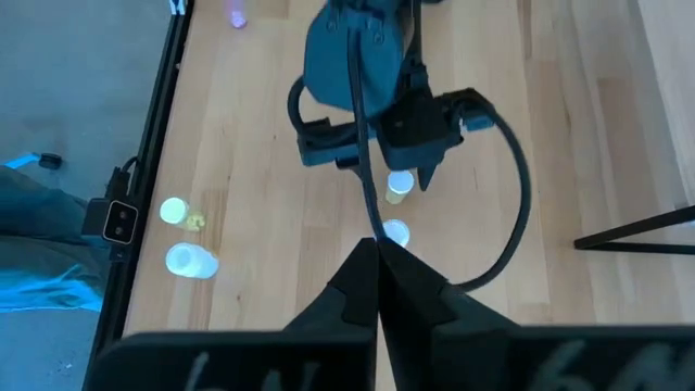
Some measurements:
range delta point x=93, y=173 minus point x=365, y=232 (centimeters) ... 96
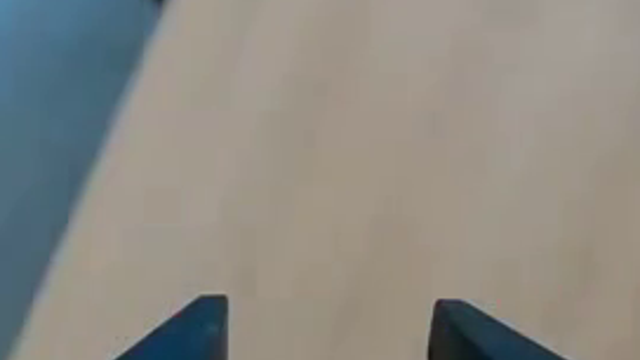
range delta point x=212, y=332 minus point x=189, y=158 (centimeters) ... -19
